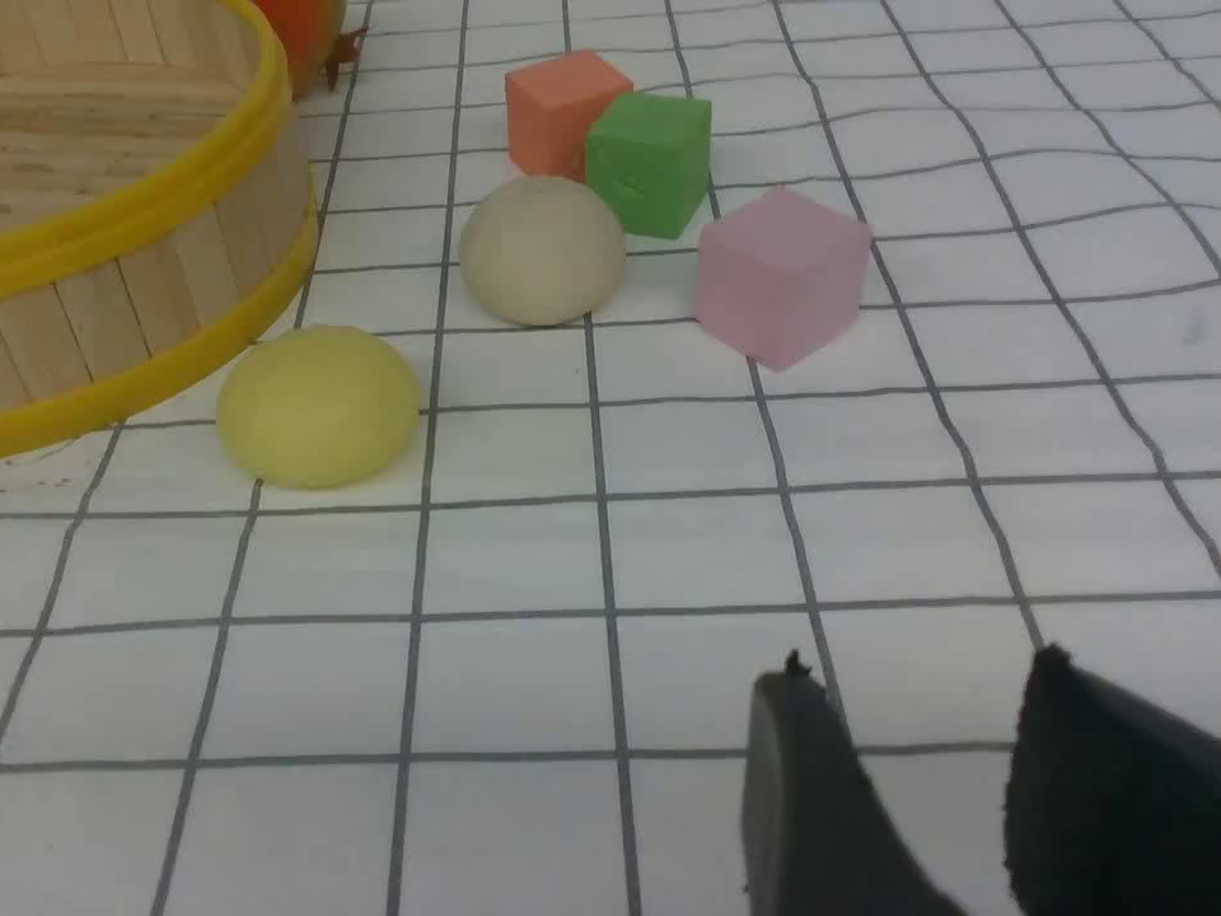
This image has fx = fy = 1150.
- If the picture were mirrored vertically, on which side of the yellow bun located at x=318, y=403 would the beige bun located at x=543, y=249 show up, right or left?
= right
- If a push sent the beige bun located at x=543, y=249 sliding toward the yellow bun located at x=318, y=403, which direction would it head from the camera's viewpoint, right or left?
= left
